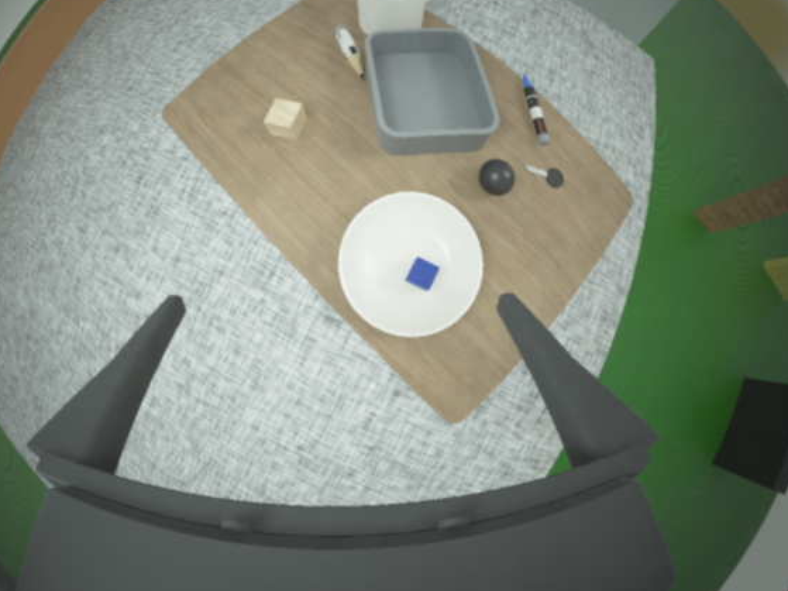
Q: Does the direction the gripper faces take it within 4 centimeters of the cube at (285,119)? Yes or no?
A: no
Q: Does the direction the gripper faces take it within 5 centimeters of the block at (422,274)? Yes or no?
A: no
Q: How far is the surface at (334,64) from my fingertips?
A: 37.5 centimeters
